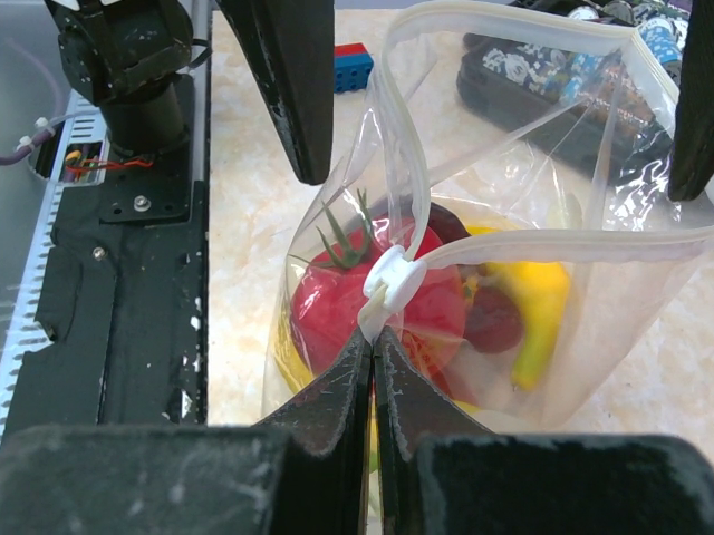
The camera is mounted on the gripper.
Ranking the surface at x=88, y=395 and the surface at x=211, y=79 by distance from the camera, which comes out farther? the surface at x=211, y=79
Is the surface at x=134, y=383 or the surface at x=20, y=485 the nearer one? the surface at x=20, y=485
distance camera the surface at x=192, y=31
Answer in m. 0.382 metres
Range to the surface at x=228, y=59? Answer in m. 0.556 metres
Tell me how far into the scene the surface at x=190, y=90 sits, measured from the camera. Answer in m. 0.506 metres
